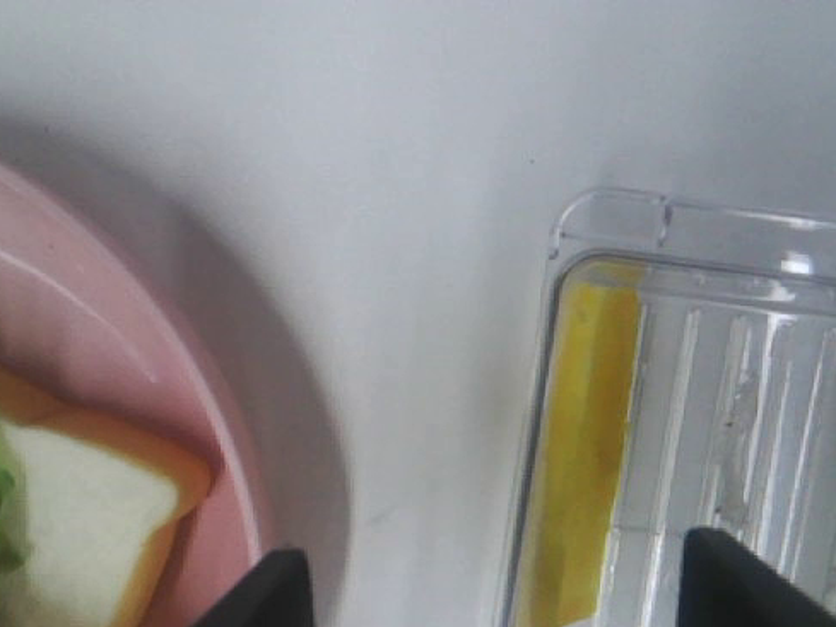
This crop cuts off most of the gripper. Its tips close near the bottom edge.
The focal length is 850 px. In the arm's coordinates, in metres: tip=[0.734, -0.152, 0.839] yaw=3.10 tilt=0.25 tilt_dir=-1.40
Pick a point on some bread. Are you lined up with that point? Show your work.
Bread: pixel (110, 487)
Spot straight below the gripper: (493, 467)
Offset right in the picture ≈ -0.080 m
Offset up in the picture ≈ 0.001 m
Picture right, in the arm's axes = (cos(yaw), sin(yaw)) = (cos(3.10), sin(3.10)) = (-0.999, 0.042)
Picture up, in the arm's axes = (-sin(yaw), cos(yaw)) = (-0.042, -0.999)
Move = offset right * picture right + offset up * picture up = -0.080 * (-0.999, 0.042) + 0.001 * (-0.042, -0.999) = (0.080, -0.004) m
Target = tip + move = (0.734, -0.152) + (0.080, -0.004) = (0.814, -0.156) m
Distance to move = sqrt(0.080^2 + (-0.004)^2) = 0.080 m
Lined up (within 0.02 m)? 0.080 >= 0.02, so no
